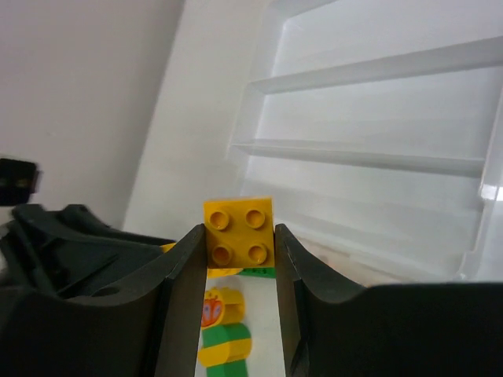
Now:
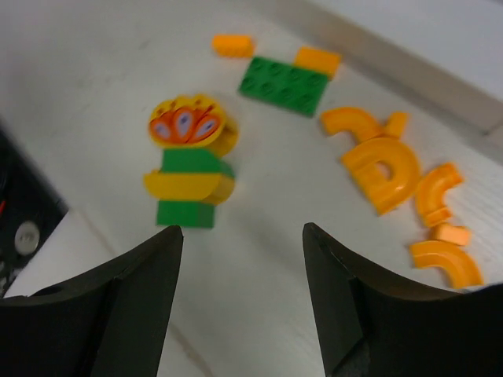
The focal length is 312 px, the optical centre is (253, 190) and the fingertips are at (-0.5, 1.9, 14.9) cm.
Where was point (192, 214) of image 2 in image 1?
[221, 373]
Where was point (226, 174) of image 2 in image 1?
[235, 338]
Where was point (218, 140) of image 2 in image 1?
[226, 315]
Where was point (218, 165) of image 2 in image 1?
[227, 334]
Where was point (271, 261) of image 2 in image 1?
out of view
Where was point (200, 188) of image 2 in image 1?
[222, 354]
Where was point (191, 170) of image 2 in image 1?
[216, 342]
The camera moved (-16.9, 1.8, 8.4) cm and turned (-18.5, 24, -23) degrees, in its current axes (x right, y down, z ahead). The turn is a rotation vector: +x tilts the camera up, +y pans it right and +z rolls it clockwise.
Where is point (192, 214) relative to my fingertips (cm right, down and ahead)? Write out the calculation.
Same point in image 1: (221, 373)
Lens distortion: small
With the camera's turn undone = (221, 373) rotated by (18.5, -24, 23) degrees = (33, 223)
Shift in x = 33 - 192 = -159 px
Pixels from centre = 33 - 253 = -220 px
Depth = (focal length * move right - pixels from centre * move ahead) / shift = (312 * (-16.9) - (-220) * 8.4) / (-159) = (-5272.8 - (-1848)) / (-159) = -3424.8 / (-159) = 21.5 cm
Right of the camera = (x - centre x) * depth / focal length = (192 - 253) * 21.5 / 312 = -4.2 cm
Down from the camera = (y - centre y) * depth / focal length = (214 - 190) * 21.5 / 312 = 1.7 cm
From the fingertips = (right, down, depth) - fingertips = (-4.2, 1.7, 21.5) - (-0.5, 1.9, 14.9) = (-3.7, -0.2, 6.6) cm
Would closing now pinch that exact spot? no
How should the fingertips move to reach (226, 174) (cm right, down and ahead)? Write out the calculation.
Same point in image 1: (235, 338)
Lens distortion: small
With the camera's turn undone = (235, 338) rotated by (18.5, -24, 23) degrees = (60, 195)
Shift in x = 60 - 226 = -166 px
Pixels from centre = 60 - 253 = -193 px
Depth = (focal length * move right - pixels from centre * move ahead) / shift = (312 * (-16.9) - (-193) * 8.4) / (-166) = (-5272.8 - (-1621.2)) / (-166) = -3651.6 / (-166) = 22.0 cm
Right of the camera = (x - centre x) * depth / focal length = (226 - 253) * 22.0 / 312 = -1.9 cm
Down from the camera = (y - centre y) * depth / focal length = (174 - 190) * 22.0 / 312 = -1.1 cm
From the fingertips = (right, down, depth) - fingertips = (-1.9, -1.1, 22.0) - (-0.5, 1.9, 14.9) = (-1.4, -3.0, 7.1) cm
Would closing now pinch that exact spot? no
